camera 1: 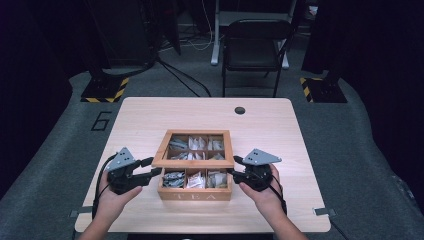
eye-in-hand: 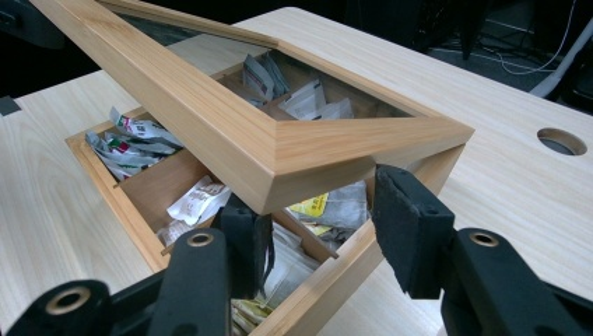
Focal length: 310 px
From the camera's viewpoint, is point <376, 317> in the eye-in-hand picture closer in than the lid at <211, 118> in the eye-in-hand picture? No
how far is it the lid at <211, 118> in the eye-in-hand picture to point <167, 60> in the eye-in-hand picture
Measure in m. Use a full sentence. Point <167, 60> in the eye-in-hand picture lies at a distance from the lid at <211, 118> in the eye-in-hand picture of about 0.055 m.
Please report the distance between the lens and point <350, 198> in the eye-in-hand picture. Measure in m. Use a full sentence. Measured from the camera, point <350, 198> in the eye-in-hand picture is 0.220 m away.
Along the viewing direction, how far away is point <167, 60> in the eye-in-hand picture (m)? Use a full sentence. Point <167, 60> in the eye-in-hand picture sits 0.118 m from the camera.
